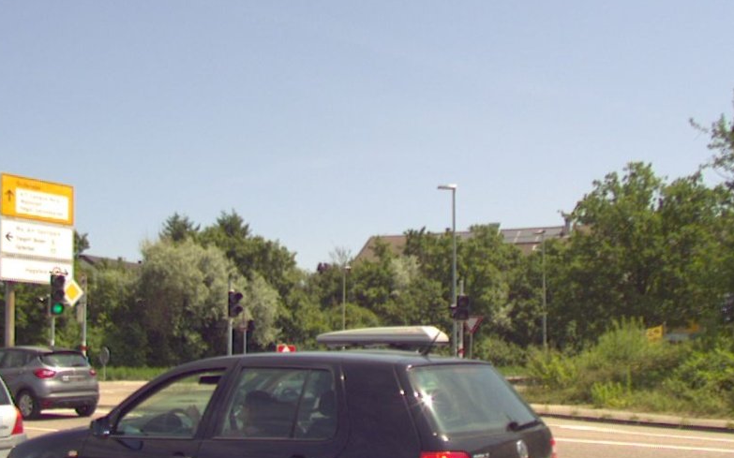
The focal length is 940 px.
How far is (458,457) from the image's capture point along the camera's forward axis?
15.3 ft

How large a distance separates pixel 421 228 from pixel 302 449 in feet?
245

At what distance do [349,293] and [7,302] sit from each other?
84.3 ft

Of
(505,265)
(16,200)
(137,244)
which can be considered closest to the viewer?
(16,200)

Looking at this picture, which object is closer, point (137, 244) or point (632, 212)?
point (632, 212)

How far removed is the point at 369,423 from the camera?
4757 millimetres

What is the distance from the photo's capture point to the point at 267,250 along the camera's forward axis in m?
65.1

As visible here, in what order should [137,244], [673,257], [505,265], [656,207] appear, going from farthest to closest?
[505,265]
[137,244]
[656,207]
[673,257]

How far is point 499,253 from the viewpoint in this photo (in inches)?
3054

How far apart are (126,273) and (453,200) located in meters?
36.4

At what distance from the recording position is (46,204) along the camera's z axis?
2805cm

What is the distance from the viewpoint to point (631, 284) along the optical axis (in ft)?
140

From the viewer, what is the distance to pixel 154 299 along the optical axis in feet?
200

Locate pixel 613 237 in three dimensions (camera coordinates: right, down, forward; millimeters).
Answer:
(9931, 463, 39970)

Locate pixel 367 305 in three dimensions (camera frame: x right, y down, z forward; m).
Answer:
(-0.14, 5.76, 72.04)

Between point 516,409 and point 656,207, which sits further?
point 656,207

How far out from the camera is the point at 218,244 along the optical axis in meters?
67.1

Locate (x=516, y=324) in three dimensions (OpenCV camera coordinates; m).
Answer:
(11.28, 7.26, 73.08)

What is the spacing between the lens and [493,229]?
7939 cm

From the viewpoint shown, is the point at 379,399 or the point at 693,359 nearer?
the point at 379,399

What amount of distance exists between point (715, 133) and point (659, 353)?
7432mm

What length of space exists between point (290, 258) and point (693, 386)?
1774 inches

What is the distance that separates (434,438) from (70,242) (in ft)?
84.9
